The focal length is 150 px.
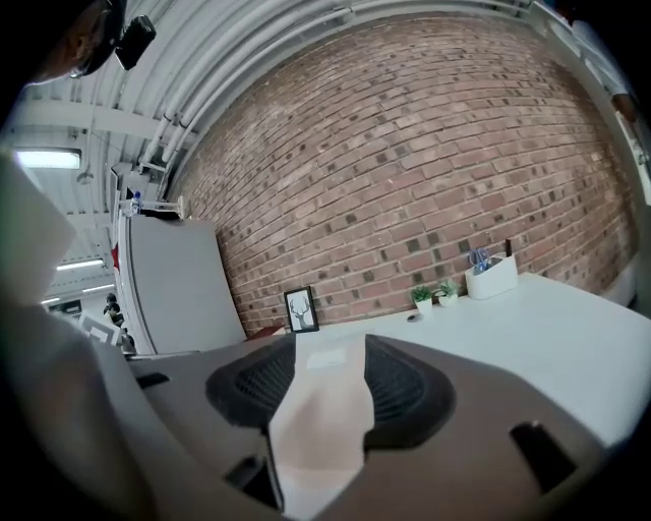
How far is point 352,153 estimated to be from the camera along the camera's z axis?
0.56m

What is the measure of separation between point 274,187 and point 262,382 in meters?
0.83

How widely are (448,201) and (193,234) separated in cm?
123.6

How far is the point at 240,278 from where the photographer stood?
89.3 centimetres

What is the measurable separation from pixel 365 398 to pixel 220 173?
140.9 cm

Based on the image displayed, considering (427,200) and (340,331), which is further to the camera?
(340,331)

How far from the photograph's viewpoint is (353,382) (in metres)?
0.23

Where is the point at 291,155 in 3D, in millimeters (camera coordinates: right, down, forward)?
(-183, -523, 667)

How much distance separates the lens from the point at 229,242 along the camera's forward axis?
0.91m

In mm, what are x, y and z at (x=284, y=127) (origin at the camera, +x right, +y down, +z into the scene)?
(-240, -725, 670)

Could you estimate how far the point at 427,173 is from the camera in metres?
0.46

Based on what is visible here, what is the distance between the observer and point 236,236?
0.87 meters

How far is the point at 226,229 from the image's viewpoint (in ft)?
2.98

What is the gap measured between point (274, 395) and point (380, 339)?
73 mm

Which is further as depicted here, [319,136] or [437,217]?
[319,136]

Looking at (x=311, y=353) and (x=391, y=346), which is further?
(x=311, y=353)

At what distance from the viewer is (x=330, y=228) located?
2.070 ft
